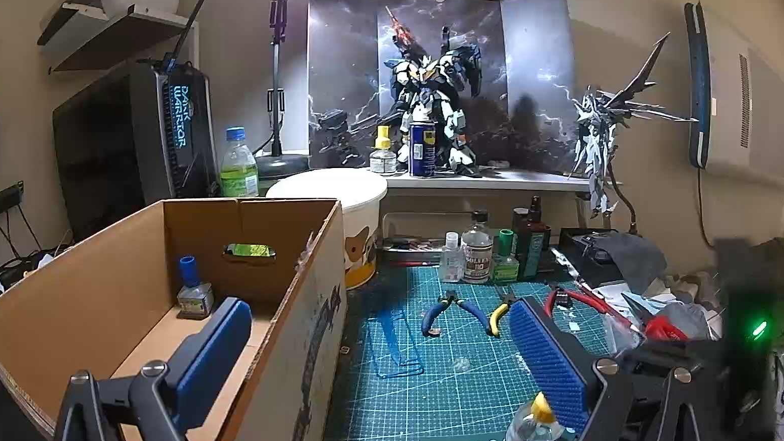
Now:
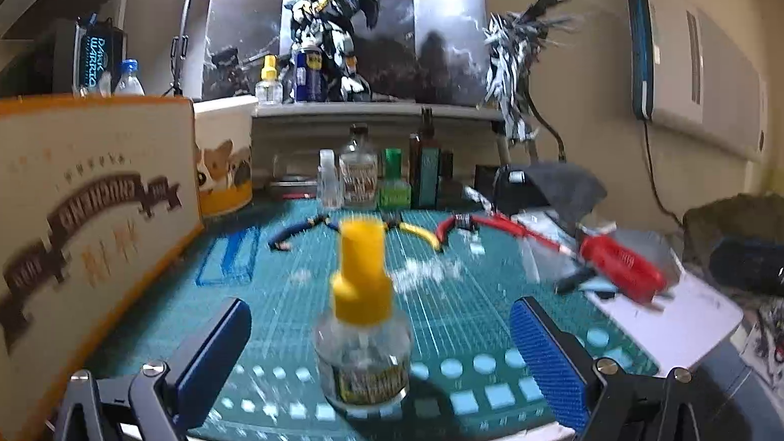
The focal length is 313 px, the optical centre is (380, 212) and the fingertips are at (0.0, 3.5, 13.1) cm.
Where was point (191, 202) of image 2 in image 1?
[344, 292]
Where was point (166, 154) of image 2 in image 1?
[333, 264]
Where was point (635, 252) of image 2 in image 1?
[682, 331]
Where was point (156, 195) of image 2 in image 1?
[333, 306]
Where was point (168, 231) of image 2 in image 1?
[338, 330]
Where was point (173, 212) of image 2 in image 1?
[338, 311]
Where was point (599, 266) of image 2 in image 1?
[656, 342]
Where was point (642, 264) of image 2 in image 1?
[685, 341]
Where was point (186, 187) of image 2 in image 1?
[342, 283]
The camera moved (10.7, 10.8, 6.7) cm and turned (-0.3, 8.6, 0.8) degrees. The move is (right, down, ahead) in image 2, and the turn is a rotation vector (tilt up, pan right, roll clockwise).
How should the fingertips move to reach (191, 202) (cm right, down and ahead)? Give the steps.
Match in image 1: (344, 292)
Lens distortion: too large to triangulate
Estimated depth ≈ 29.5 cm
Right of the camera ≈ -20.5 cm
Down from the camera ≈ -1.1 cm
From the fingertips = (right, down, depth) - fingertips = (-20.5, -1.1, 29.5) - (0.0, 3.5, 13.1) = (-20.5, -4.6, 16.4) cm
Between the fingers? no
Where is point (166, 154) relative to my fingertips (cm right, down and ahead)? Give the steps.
Match in image 1: (333, 264)
Lens distortion: too large to triangulate
Estimated depth ≈ 23.9 cm
Right of the camera ≈ -20.1 cm
Down from the camera ≈ -5.5 cm
From the fingertips = (right, down, depth) - fingertips = (-20.1, -5.5, 23.9) - (0.0, 3.5, 13.1) = (-20.1, -9.0, 10.8) cm
Between the fingers? no
